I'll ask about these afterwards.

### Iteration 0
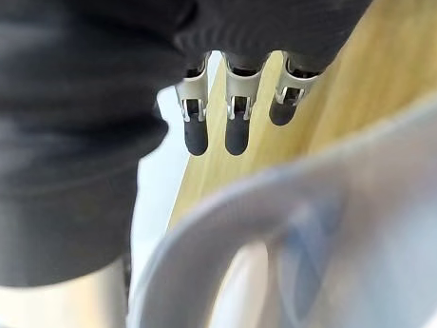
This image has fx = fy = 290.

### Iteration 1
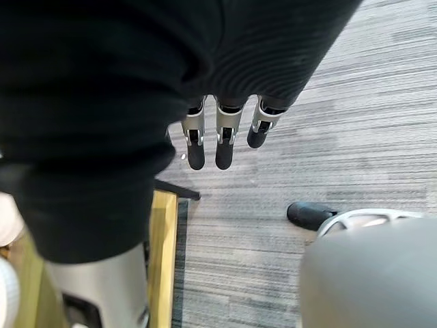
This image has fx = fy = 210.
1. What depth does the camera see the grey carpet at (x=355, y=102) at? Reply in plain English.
It's roughly 519 mm from the lens.
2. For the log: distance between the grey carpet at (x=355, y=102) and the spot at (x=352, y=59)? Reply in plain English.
Somewhere around 125 mm.
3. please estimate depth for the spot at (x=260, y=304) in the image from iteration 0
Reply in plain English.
I'd say 160 mm.
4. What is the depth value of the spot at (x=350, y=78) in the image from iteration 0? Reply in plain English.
Around 149 mm.
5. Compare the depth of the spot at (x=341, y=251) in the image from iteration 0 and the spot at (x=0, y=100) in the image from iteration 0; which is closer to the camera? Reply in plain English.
That's the spot at (x=0, y=100) in the image from iteration 0.
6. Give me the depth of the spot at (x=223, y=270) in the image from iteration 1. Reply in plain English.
Maybe 566 mm.
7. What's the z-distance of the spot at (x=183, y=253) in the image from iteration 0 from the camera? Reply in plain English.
It's roughly 136 mm from the lens.
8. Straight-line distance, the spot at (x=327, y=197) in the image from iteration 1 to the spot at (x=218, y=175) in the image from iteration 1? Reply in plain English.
295 mm or so.
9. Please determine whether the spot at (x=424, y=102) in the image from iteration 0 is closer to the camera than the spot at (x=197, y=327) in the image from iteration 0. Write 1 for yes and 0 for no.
1
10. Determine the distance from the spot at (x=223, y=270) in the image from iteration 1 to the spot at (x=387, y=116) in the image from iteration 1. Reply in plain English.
Roughly 557 mm.
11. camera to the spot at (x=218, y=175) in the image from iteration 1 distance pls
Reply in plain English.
Close to 626 mm.
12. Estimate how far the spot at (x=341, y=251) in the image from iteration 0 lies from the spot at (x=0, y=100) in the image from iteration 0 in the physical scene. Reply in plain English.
Estimated: 137 mm.
